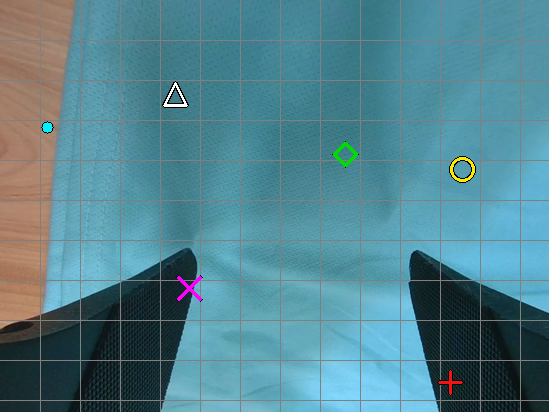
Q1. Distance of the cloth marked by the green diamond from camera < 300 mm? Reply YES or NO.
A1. YES.

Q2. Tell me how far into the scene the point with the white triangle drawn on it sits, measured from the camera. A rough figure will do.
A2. About 129 mm.

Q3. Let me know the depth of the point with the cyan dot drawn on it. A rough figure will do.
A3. About 134 mm.

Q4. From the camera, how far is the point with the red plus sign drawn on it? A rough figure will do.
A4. About 100 mm.

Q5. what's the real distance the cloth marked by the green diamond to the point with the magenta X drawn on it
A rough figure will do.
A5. About 78 mm.

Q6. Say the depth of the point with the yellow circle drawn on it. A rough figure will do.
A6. About 150 mm.

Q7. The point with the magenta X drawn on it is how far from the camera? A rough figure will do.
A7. About 142 mm.

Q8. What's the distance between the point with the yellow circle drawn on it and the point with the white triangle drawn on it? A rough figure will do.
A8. About 116 mm.

